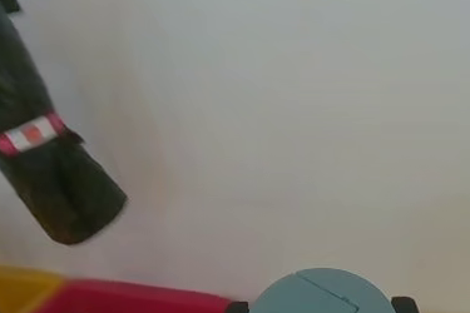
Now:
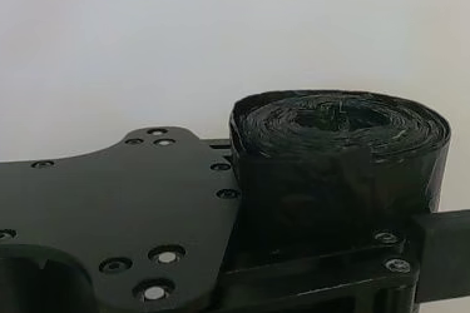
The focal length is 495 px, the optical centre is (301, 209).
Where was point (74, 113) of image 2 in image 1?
out of view
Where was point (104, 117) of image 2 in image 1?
out of view
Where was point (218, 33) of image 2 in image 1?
out of view
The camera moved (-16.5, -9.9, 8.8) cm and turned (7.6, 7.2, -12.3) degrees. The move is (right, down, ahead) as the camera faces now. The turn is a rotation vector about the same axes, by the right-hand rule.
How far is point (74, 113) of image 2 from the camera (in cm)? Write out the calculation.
In image 1: out of view, so can't triangulate
Depth by eye ≈ 25.8 cm
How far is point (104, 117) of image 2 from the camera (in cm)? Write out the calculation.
In image 1: out of view, so can't triangulate
Depth by eye ≈ 25.3 cm
